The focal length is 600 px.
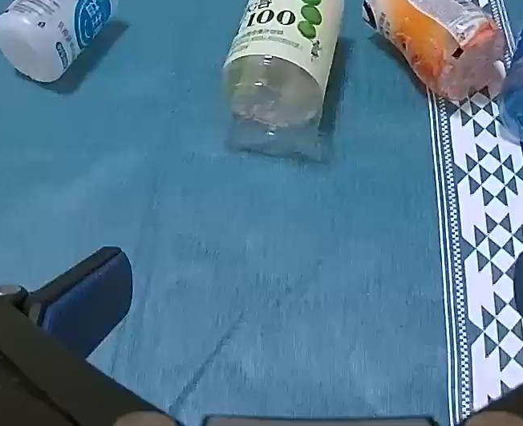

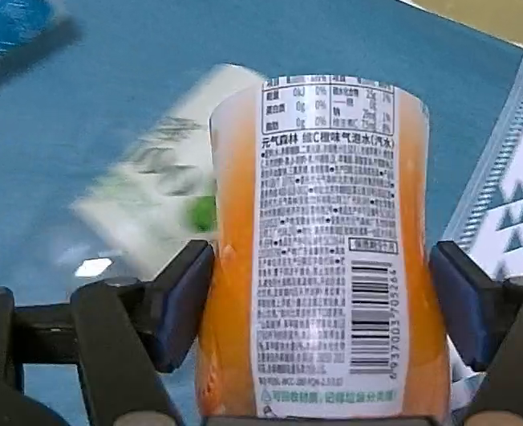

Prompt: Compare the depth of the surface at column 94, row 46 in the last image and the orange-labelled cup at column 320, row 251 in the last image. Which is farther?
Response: surface at column 94, row 46 in the last image

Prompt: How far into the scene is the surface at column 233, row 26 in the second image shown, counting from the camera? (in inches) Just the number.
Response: 11.7

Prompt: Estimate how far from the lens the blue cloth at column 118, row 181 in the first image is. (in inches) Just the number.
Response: 14.0

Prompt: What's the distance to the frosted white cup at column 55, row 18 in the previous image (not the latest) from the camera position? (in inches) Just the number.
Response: 13.9

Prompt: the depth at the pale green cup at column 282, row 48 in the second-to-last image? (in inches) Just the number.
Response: 12.5

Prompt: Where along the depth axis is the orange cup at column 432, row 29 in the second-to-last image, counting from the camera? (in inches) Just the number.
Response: 13.0

